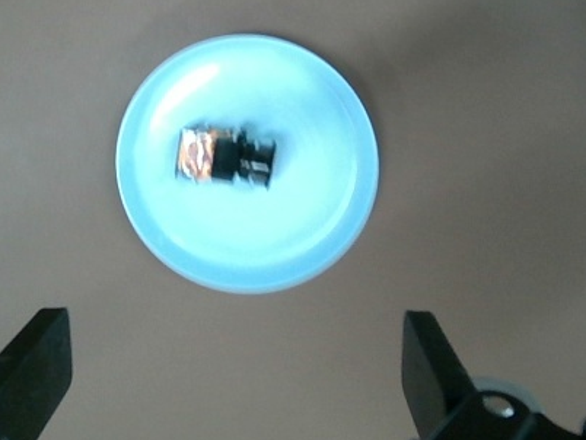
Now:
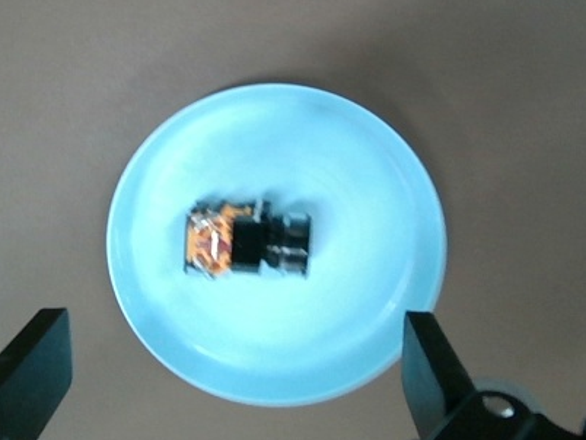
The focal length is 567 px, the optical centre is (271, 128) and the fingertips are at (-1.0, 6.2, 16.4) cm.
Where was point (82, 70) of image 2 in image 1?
[109, 14]
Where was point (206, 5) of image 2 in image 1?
out of view
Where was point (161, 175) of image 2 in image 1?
[162, 101]
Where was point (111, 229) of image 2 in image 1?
[120, 141]
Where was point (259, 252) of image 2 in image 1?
[234, 165]
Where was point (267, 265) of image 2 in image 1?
[239, 177]
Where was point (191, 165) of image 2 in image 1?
[188, 94]
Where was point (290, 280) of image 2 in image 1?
[256, 190]
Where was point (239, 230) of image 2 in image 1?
[220, 147]
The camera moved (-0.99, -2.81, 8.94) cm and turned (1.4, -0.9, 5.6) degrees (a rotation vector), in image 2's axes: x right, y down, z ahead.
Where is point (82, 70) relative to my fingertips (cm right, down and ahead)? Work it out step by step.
Same point in image 1: (109, 14)
Lens distortion: small
With the camera's turn undone = (109, 14) rotated by (-1.4, 0.9, -5.6) degrees = (110, 45)
Parallax in x = 110 − 82 = 28 px
Pixels from centre = 110 − 271 = -161 px
Depth = (focal length × move right − pixels from centre × move ahead) / parallax = (567 × (-0.99) − (-161) × 8.94) / 28 = (-561.33 − (-1439.34)) / 28 = 878.01 / 28 = 31.4 cm
Right of the camera = (x − centre x) × depth / focal length = (82 − 271) × 31.4 / 567 = -10.5 cm
Down from the camera = (y − centre y) × depth / focal length = (70 − 128) × 31.4 / 567 = -3.2 cm
Offset = (right, down, depth) − fingertips = (-10.5, -3.2, 31.4) − (-1.0, 6.2, 16.4) = (-9.5, -9.4, 15.0) cm
Between the fingers? no
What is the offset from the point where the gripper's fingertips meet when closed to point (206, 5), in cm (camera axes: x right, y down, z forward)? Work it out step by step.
Same point in image 1: out of view, so can't triangulate
Depth ≈ 30.6 cm
Right of the camera = (x − centre x) × depth / focal length = (206 − 271) × 30.6 / 567 = -3.5 cm
Down from the camera = (y − centre y) × depth / focal length = (5 − 128) × 30.6 / 567 = -6.6 cm
Offset = (right, down, depth) − fingertips = (-3.5, -6.6, 30.6) − (-1.0, 6.2, 16.4) = (-2.5, -12.8, 14.2) cm
Between the fingers? no
